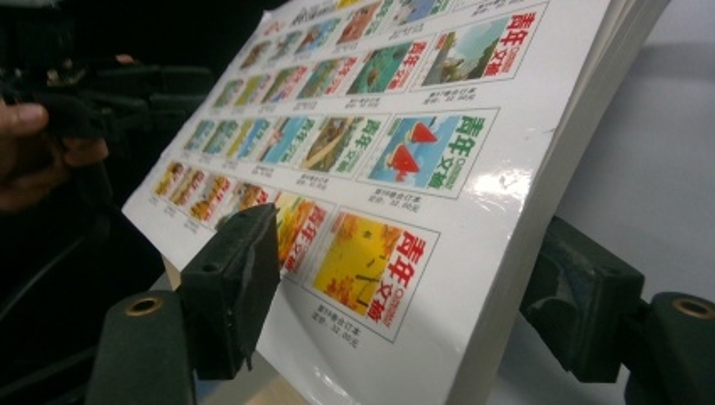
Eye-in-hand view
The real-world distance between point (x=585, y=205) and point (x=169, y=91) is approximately 12.7 inches.
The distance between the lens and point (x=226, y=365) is 2.7 inches.
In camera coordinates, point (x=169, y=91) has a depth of 12.5 inches.
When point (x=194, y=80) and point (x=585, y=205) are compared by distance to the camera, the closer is point (x=585, y=205).
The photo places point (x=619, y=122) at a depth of 5.6 inches.
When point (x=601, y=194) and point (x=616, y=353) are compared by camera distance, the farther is point (x=601, y=194).
